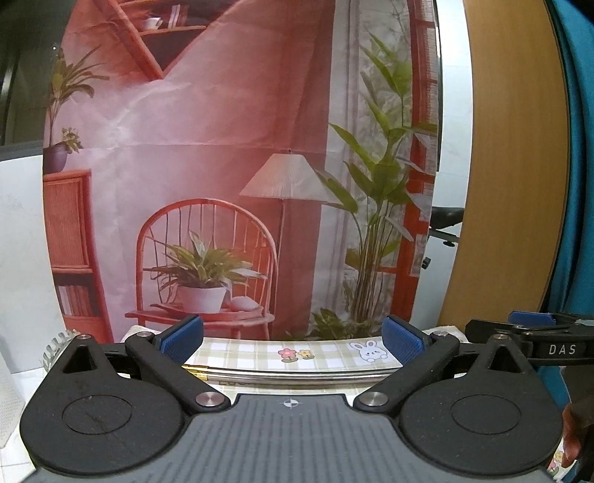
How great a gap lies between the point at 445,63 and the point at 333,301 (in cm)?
125.0

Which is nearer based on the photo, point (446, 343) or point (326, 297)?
point (446, 343)

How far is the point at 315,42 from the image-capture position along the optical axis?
1.881 feet

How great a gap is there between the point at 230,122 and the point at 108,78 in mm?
375

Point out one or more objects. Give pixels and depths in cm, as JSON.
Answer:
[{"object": "green checked tablecloth", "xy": [259, 351], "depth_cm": 59.3}, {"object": "curved silver metal bar", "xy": [289, 375], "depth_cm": 48.6}]

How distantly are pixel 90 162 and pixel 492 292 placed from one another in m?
1.12

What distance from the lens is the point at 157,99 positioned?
0.55m

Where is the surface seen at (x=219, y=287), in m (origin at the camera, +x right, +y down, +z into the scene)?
(-0.200, 0.103, 0.751)

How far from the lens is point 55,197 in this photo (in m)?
0.56

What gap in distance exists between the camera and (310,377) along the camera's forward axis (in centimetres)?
48.5

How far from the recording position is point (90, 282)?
2.158 feet

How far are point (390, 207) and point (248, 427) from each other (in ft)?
2.60

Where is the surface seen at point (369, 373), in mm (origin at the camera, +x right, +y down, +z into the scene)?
(154, 244, 493)

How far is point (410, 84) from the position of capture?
65.8 centimetres

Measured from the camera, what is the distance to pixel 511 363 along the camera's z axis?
6.5 centimetres

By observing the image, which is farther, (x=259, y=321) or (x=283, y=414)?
(x=259, y=321)

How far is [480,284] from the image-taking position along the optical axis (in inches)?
24.57

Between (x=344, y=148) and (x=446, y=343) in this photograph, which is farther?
(x=344, y=148)
